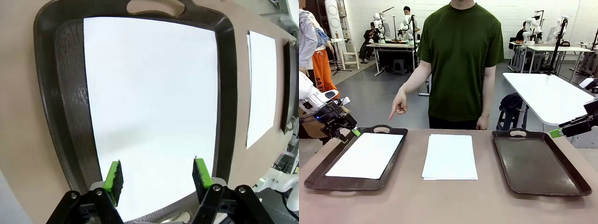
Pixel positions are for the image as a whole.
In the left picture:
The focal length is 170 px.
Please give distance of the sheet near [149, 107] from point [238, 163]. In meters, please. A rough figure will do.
I'd say 0.33 meters.
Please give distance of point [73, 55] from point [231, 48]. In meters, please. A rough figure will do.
I'd say 0.24 meters.
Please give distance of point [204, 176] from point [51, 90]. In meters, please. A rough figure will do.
I'd say 0.16 meters.
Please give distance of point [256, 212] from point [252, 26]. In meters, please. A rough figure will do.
I'd say 0.42 meters.
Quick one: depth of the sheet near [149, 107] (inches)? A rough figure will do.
8 inches, roughly.
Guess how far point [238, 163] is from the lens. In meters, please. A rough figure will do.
Around 0.40 meters.
